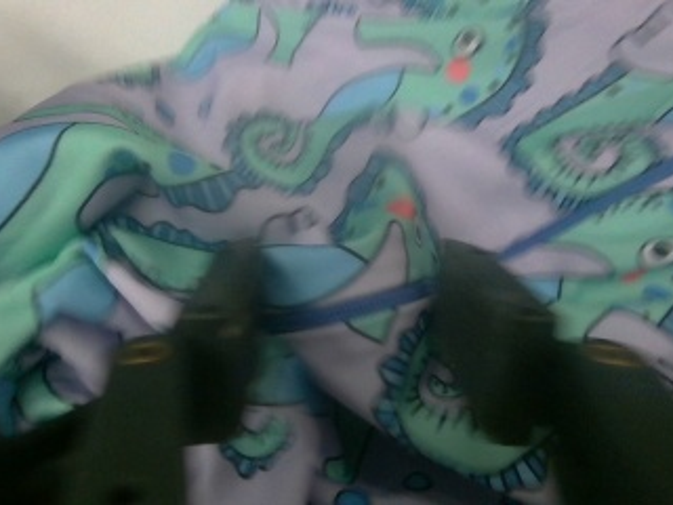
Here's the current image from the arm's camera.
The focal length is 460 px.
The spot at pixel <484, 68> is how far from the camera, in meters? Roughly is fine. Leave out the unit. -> 0.17
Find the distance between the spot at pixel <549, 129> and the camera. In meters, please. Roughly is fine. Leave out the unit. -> 0.14
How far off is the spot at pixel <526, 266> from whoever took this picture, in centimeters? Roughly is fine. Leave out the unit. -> 12
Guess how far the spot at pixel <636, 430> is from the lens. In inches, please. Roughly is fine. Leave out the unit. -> 2
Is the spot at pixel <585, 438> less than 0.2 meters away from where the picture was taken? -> Yes.
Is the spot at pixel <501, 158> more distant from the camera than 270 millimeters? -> No.
